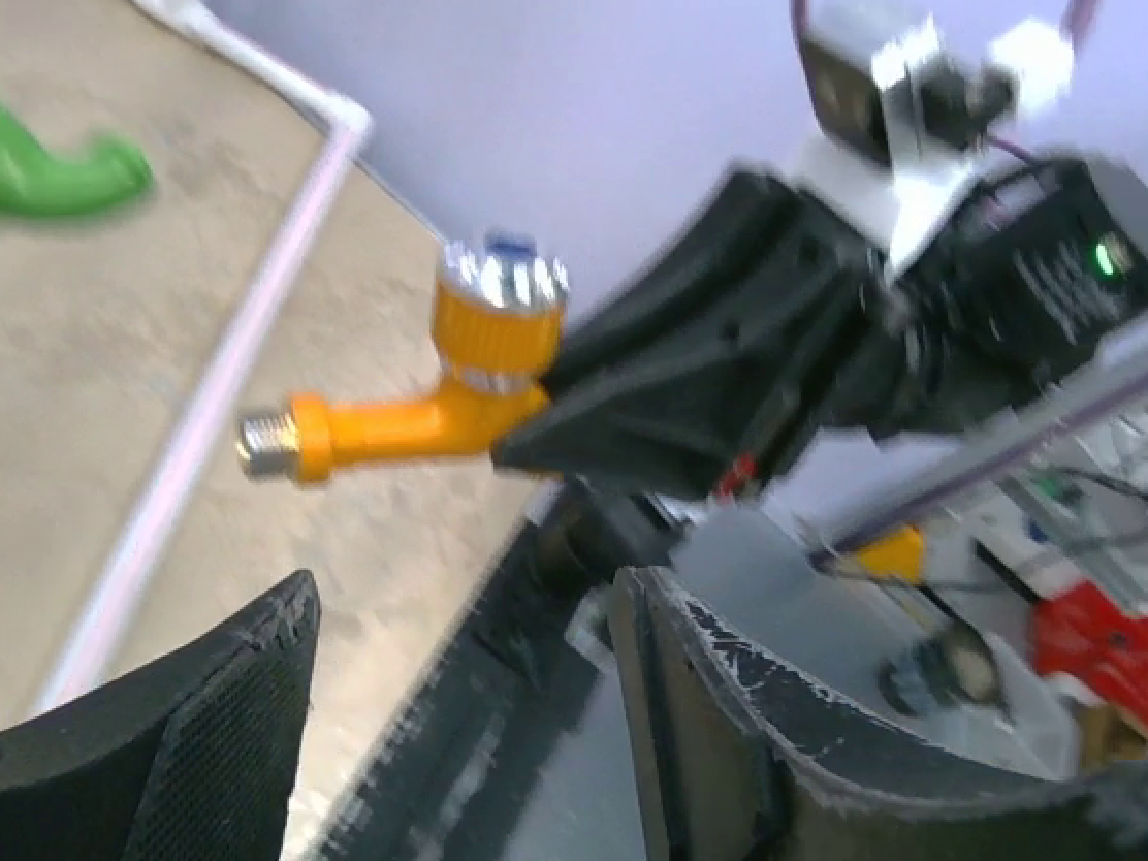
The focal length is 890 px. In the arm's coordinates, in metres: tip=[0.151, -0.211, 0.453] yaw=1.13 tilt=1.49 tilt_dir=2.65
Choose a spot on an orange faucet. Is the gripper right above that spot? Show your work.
Orange faucet: pixel (502, 283)
Where the gripper would land: below the picture
Offset right in the picture ≈ 0.016 m
Offset up in the picture ≈ 0.103 m
Picture right, in the arm's axes = (cos(yaw), sin(yaw)) = (cos(1.13), sin(1.13)) = (0.427, 0.904)
Picture up, in the arm's axes = (-sin(yaw), cos(yaw)) = (-0.904, 0.427)
Move = offset right * picture right + offset up * picture up = 0.016 * (0.427, 0.904) + 0.103 * (-0.904, 0.427) = (-0.086, 0.058) m
Target = tip + move = (0.151, -0.211) + (-0.086, 0.058) = (0.065, -0.153) m
Length of the move = sqrt((-0.086)^2 + 0.058^2) = 0.104 m
Lined up (within 0.02 m)? 0.104 >= 0.02, so no
